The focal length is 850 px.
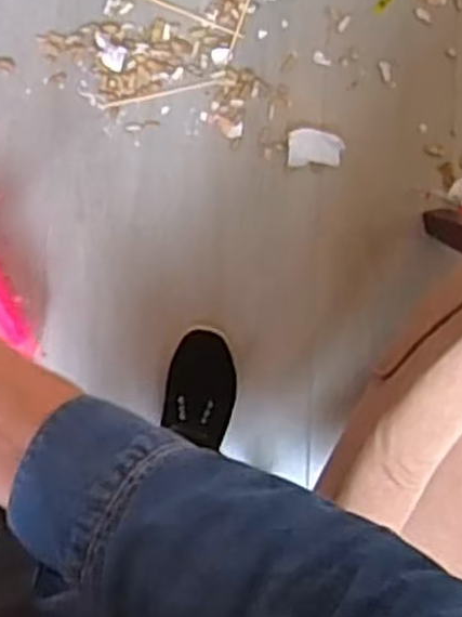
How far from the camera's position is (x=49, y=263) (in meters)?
1.196

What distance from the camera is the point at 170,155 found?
1156 mm

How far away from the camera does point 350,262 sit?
1.174 metres

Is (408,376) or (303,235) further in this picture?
(303,235)

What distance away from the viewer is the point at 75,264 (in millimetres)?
1191

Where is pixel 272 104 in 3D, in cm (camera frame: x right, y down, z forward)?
(5.6, -27.7, 113.3)

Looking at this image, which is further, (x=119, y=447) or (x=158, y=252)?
(x=158, y=252)

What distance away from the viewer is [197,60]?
1.128 m

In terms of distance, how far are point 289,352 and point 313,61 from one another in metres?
0.402

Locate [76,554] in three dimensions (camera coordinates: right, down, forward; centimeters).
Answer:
(-6.9, 10.9, 40.3)

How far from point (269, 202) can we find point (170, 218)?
13.9cm

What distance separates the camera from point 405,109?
3.663ft

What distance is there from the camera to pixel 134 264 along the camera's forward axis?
1.183 m

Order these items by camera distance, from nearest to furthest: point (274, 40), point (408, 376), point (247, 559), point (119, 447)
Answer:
point (247, 559) < point (119, 447) < point (408, 376) < point (274, 40)

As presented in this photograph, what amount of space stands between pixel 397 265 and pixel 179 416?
358 millimetres

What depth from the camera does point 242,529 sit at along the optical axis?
374 millimetres

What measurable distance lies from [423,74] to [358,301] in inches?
12.65

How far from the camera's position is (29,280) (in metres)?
1.199

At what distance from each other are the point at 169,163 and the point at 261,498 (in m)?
0.825

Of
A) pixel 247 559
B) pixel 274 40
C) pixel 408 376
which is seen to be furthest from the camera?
pixel 274 40

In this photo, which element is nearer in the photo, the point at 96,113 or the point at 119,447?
the point at 119,447

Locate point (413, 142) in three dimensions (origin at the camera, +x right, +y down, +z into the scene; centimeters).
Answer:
(24.7, -22.3, 112.4)

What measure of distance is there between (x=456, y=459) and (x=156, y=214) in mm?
542
